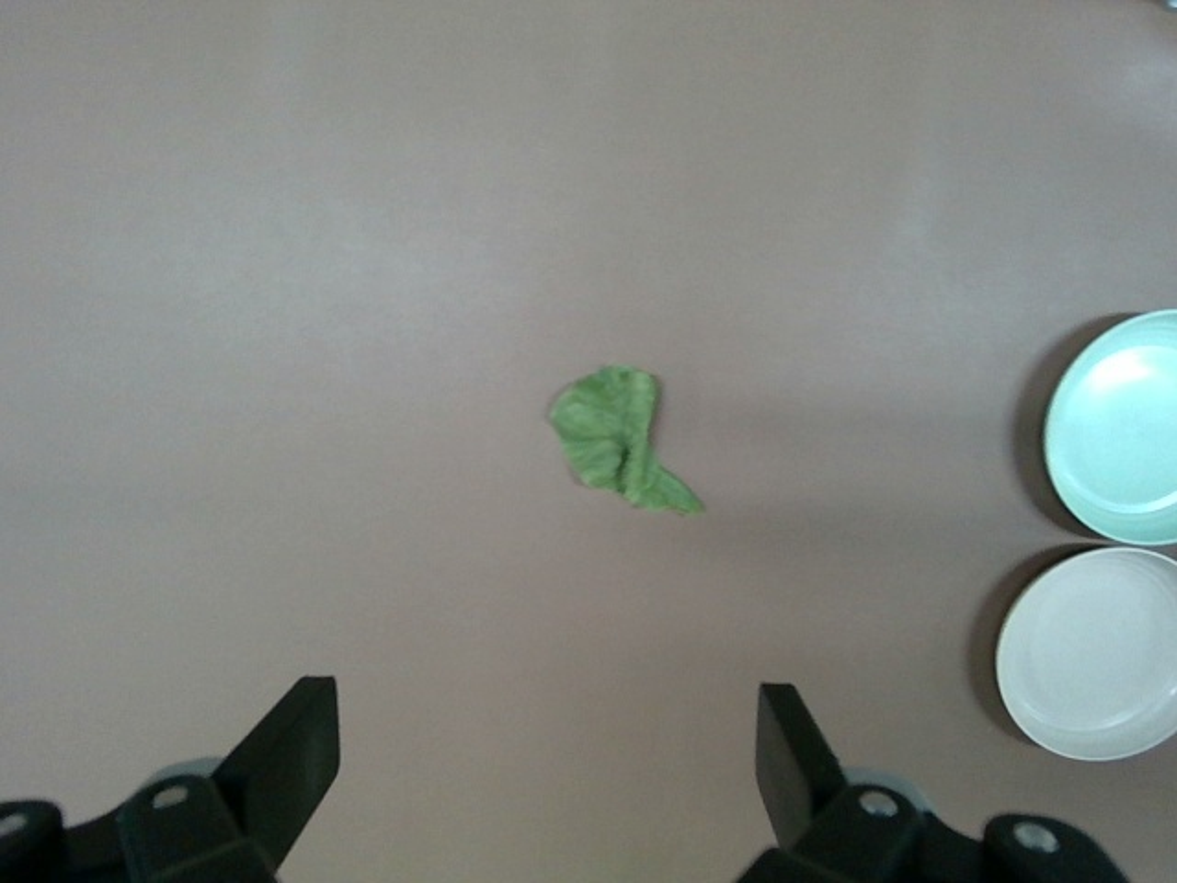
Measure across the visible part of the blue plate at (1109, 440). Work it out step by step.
Actual size: about 17.6 cm
Edges: (1110, 330), (1110, 538)
Size in the image = 538 - 330 = 208 px
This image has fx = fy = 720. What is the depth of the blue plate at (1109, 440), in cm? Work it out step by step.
Depth = focal length * actual size / size in the image = 720 * 17.6 / 208 = 60.9 cm
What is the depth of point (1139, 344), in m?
0.595
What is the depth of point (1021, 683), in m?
0.634
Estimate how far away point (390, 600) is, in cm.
62.3
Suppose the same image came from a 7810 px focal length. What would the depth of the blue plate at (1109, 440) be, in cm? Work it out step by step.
Depth = focal length * actual size / size in the image = 7810 * 17.6 / 208 = 660.8 cm
